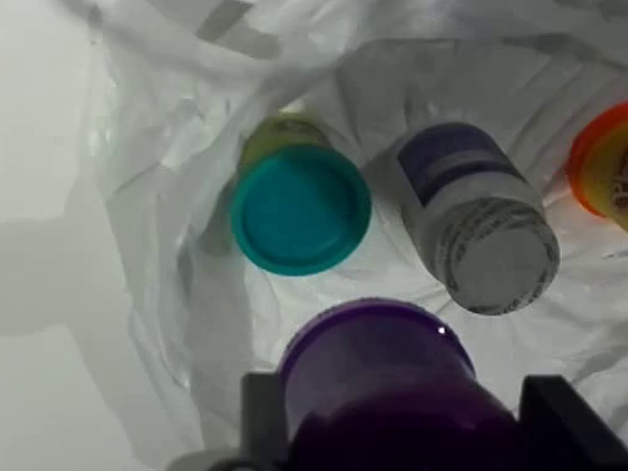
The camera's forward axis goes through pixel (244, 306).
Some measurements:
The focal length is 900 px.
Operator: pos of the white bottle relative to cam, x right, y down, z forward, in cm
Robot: (8.1, -2.1, 29.8)
